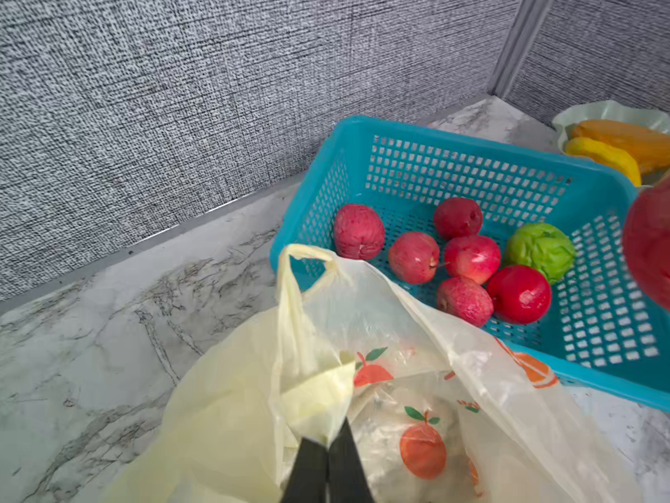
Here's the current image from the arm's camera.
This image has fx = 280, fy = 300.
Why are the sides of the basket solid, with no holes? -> They aren't; the sides have many holes
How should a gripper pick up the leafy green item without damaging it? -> Gently, with a light grip
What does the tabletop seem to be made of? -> It seems to be marble or a marble-patterned material.
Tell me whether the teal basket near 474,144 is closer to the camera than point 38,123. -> No
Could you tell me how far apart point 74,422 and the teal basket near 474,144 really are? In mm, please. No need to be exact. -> About 533 millimeters
